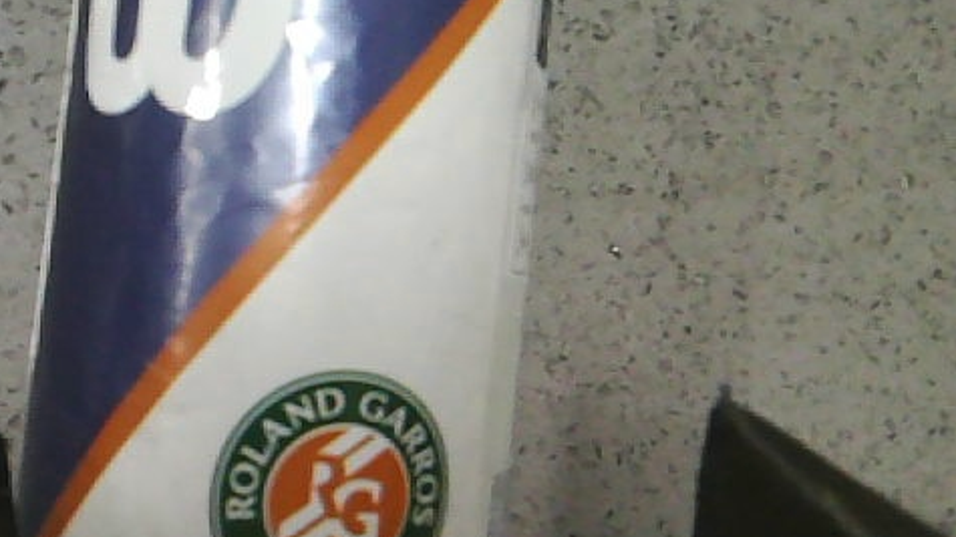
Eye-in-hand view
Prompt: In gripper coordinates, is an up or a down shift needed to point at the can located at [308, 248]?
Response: Up.

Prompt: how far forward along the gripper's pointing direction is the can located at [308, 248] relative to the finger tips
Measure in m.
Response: Roughly 0.007 meters.

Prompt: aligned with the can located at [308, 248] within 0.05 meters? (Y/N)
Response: Y

